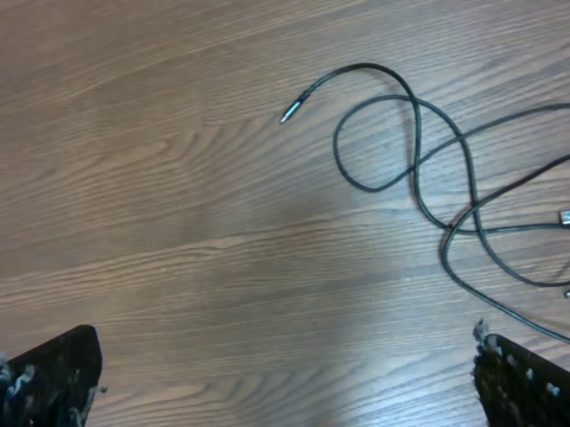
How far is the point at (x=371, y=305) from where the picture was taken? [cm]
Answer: The camera is 41.0 centimeters from the point at (x=371, y=305).
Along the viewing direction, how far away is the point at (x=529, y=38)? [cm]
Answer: The depth is 37.5 centimeters.
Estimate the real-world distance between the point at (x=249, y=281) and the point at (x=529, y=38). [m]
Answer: Best guess: 0.382 meters.
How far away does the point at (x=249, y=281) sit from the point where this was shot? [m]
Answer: Roughly 0.434 meters from the viewpoint.
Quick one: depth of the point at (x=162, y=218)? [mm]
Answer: Roughly 451 millimeters.
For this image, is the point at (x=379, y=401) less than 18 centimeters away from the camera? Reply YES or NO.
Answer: NO
